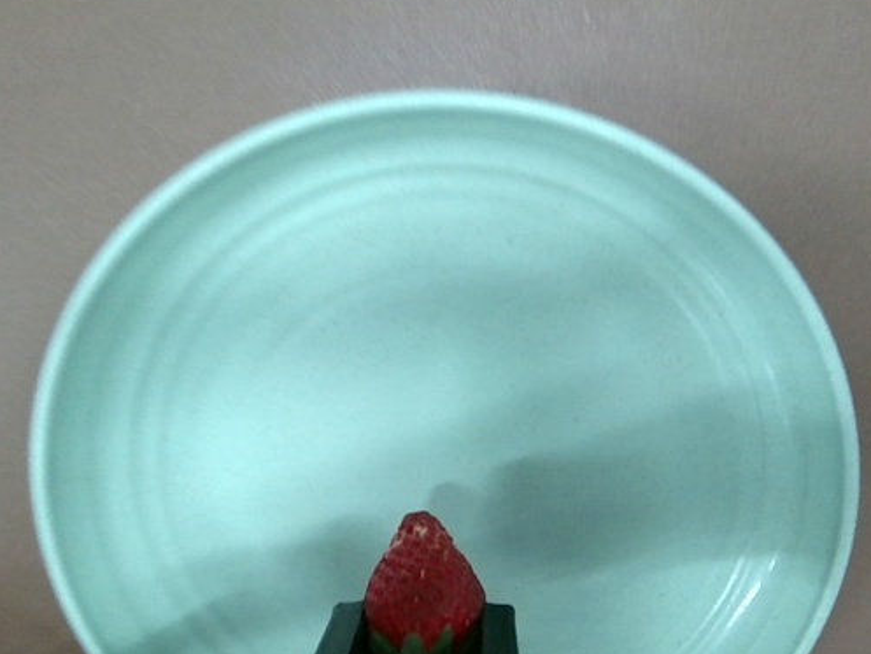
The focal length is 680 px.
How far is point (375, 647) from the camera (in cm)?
15.1
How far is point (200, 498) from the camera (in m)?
0.18
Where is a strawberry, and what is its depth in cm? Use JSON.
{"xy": [423, 595], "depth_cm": 14.7}
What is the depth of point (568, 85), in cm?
15.9
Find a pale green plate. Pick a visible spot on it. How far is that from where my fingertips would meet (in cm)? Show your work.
Where the fingertips would meet: pixel (422, 644), depth ≈ 16.4 cm
Pale green plate: pixel (251, 312), depth ≈ 17.0 cm
Forward = object depth - fingertip depth = 17.0 - 16.4 = 0.6 cm
Right of the fingertips ≈ -4.3 cm
Down from the fingertips ≈ -8.1 cm
Total distance = √(forward² + right² + down²) = √(0.6² + (-4.3)² + (-8.1)²) = 9.2 cm
